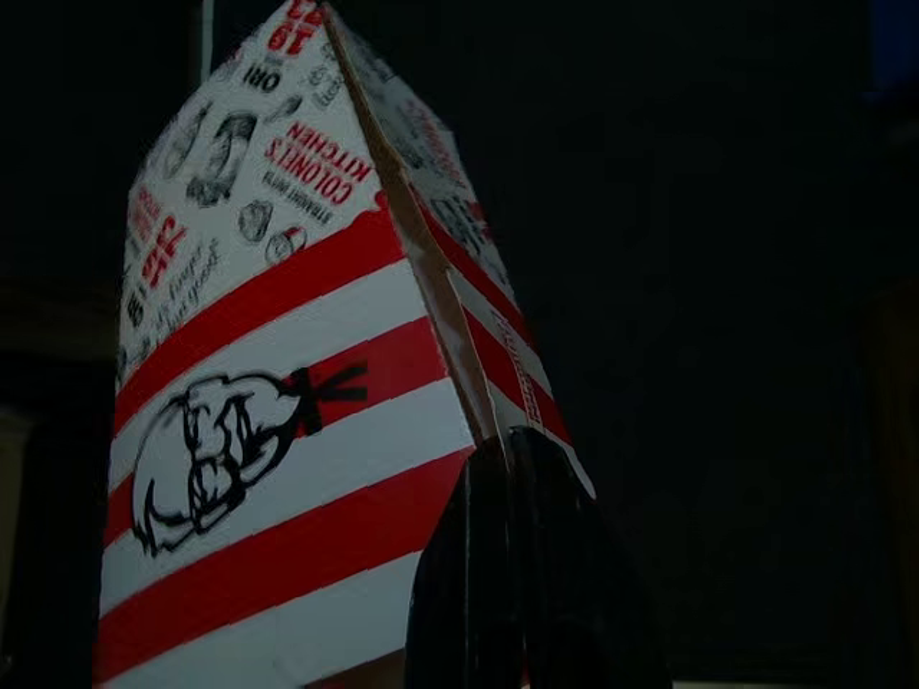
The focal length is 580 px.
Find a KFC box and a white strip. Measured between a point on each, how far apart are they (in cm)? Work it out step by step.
KFC box: at (326, 343), depth ≈ 12.8 cm
White strip: at (349, 623), depth ≈ 10.6 cm
Offset across the image ≈ 5.2 cm
Depth offset = 12.8 - 10.6 = 2.2 cm
Total distance = sqrt(offset across the image^2 + depth offset^2) = sqrt(5.2^2 + 2.2^2) = 5.6 cm
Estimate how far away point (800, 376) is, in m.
0.500
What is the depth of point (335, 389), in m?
0.123
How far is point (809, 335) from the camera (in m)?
0.505
